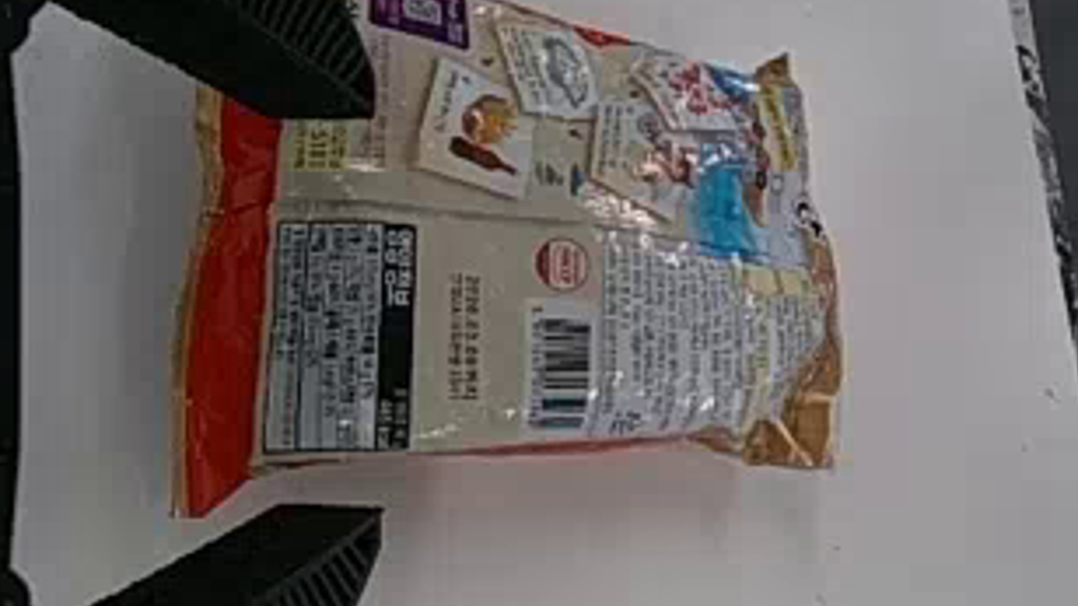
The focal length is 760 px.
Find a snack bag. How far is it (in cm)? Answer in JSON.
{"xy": [512, 267], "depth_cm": 20.7}
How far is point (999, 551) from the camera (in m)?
0.361
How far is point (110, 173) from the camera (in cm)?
21.3
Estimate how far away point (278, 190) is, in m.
0.192
